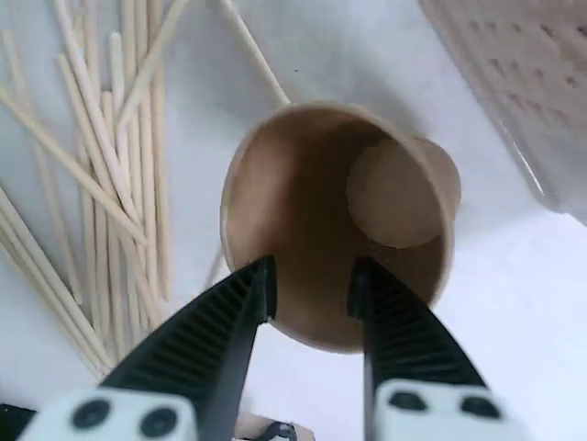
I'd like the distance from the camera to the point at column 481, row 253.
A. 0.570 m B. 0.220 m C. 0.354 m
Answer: B
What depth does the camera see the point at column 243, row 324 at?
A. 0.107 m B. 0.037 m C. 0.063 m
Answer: A
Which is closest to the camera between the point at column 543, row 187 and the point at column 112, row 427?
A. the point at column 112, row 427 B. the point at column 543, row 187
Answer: A
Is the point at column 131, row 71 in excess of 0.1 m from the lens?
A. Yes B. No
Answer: A
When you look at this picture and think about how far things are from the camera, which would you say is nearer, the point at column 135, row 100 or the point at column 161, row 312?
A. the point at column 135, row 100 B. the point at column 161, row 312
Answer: A
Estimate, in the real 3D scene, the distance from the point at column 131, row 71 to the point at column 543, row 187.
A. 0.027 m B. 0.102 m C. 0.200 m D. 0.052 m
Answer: C
